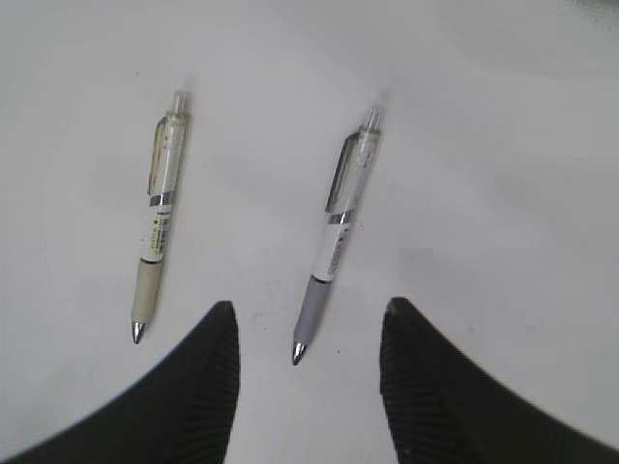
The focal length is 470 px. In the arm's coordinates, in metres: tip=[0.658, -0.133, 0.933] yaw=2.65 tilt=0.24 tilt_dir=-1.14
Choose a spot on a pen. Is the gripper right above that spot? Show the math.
Pen: at (355, 157)
Going straight down, the gripper lands at: (350, 196)
Offset right in the image ≈ 0.002 m
Offset up in the image ≈ 0.019 m
Image right, in the arm's axes = (cos(yaw), sin(yaw)) = (cos(2.65), sin(2.65)) = (-0.882, 0.472)
Image up, in the arm's axes = (-sin(yaw), cos(yaw)) = (-0.472, -0.882)
Move = offset right × image right + offset up × image up = 0.002 × (-0.882, 0.472) + 0.019 × (-0.472, -0.882) = (-0.011, -0.016) m
New position = tip + move = (0.658, -0.133) + (-0.011, -0.016) = (0.647, -0.149) m
Length of the move = √((-0.011)² + (-0.016)²) = 0.019 m
Lined up (within 0.02 m)? 0.019 < 0.02, so yes
